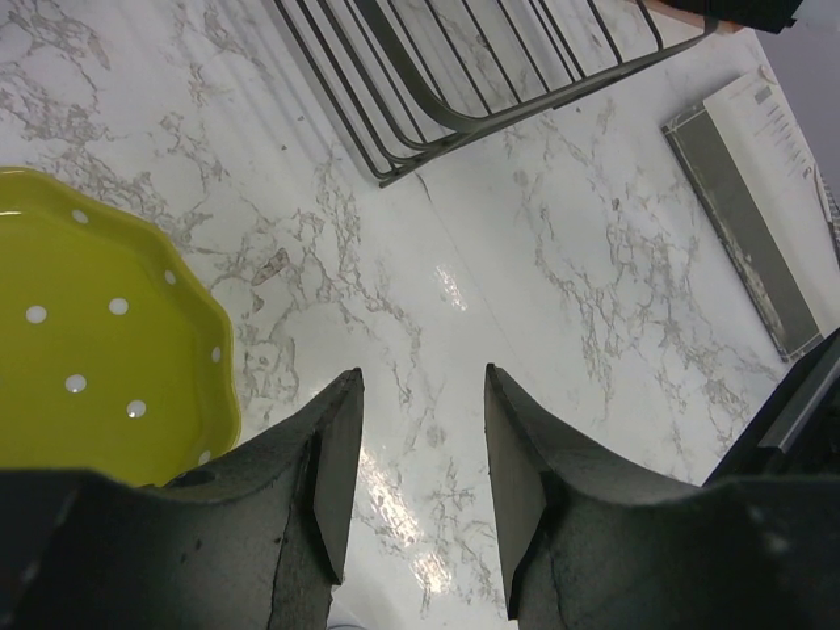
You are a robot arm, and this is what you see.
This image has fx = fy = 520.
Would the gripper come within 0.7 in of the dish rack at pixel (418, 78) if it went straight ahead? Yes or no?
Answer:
No
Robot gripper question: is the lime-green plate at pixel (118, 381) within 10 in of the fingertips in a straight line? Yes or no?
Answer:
Yes
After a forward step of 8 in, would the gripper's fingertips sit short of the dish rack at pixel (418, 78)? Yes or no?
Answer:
No
